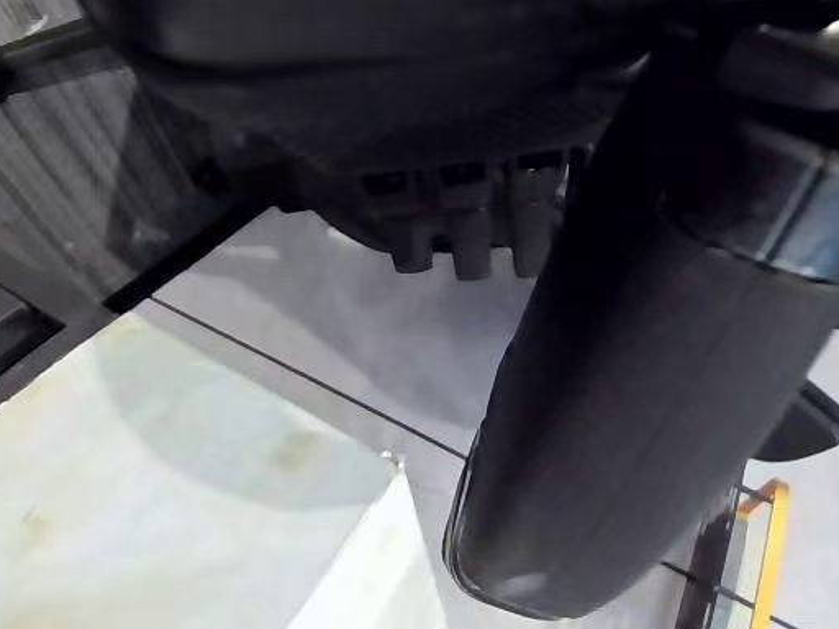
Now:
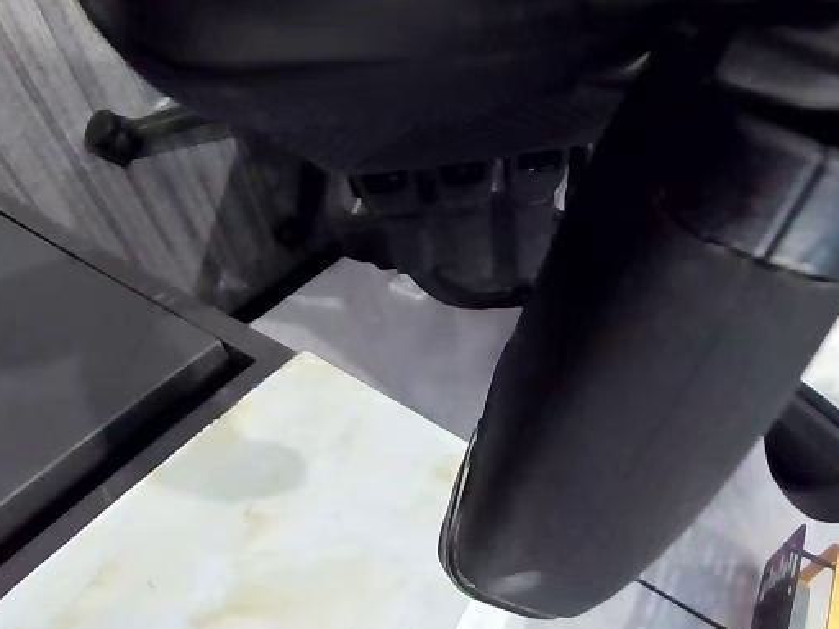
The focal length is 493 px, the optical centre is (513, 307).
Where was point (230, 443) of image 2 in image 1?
[16, 429]
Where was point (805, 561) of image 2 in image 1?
[744, 495]
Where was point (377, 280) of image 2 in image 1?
[315, 228]
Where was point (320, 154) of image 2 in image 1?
on the gripper
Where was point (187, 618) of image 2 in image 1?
out of view
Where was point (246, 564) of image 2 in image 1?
[19, 581]
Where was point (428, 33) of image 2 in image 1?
on the gripper
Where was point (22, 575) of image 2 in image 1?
out of view
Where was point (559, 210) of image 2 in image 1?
on the gripper
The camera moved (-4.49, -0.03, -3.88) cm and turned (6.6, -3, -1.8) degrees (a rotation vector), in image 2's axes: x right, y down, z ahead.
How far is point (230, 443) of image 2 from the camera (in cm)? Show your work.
In image 1: (16, 429)
Lens distortion: small
With the camera's turn undone = (16, 429) rotated by (-6.6, 3, 1.8) degrees = (46, 468)
Shift in x = 46 - 230 = -184 px
Pixels from centre = 46 - 513 = -467 px
Depth = (focal length × move right - pixels from centre × move ahead) / shift = (493 × (-4.49) - (-467) × (-3.88)) / (-184) = (-2213.57 - 1811.96) / (-184) = -4025.53 / (-184) = 21.9 cm
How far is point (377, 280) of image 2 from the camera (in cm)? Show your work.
In image 1: (315, 228)
Lens distortion: small
With the camera's turn undone = (315, 228) rotated by (-6.6, 3, 1.8) degrees = (348, 281)
Shift in x = 348 - 377 = -29 px
Pixels from centre = 348 - 513 = -165 px
Depth = (focal length × move right - pixels from centre × move ahead) / shift = (493 × (-4.49) - (-165) × (-3.88)) / (-29) = (-2213.57 - 640.2) / (-29) = -2853.77 / (-29) = 98.4 cm
